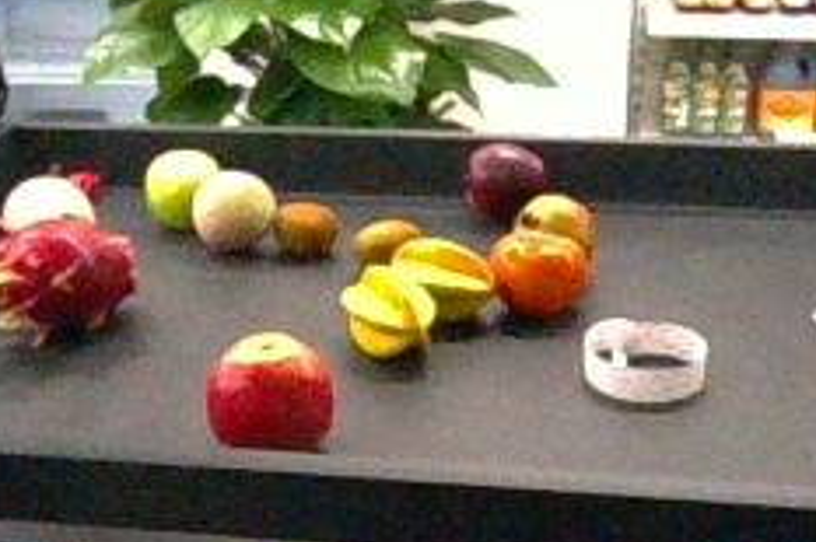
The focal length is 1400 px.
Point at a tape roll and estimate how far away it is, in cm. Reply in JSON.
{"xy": [677, 351], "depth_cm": 113.3}
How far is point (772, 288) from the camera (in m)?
1.286
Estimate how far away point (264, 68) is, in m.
2.254
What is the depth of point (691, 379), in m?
1.106
